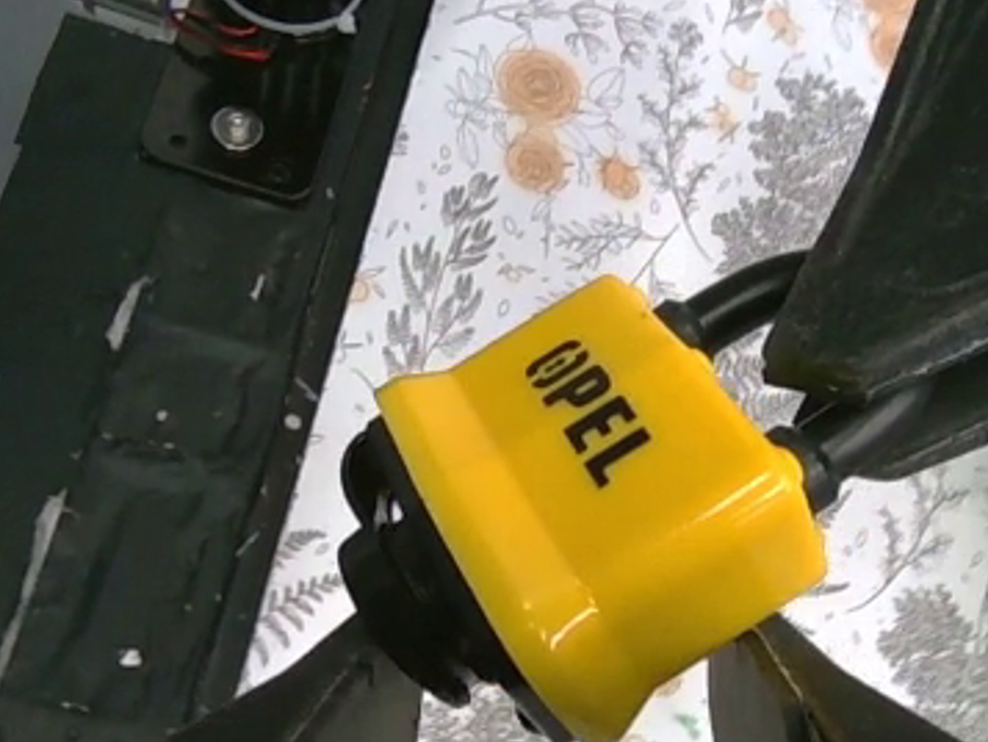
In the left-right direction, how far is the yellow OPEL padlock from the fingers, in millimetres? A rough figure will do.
2mm right

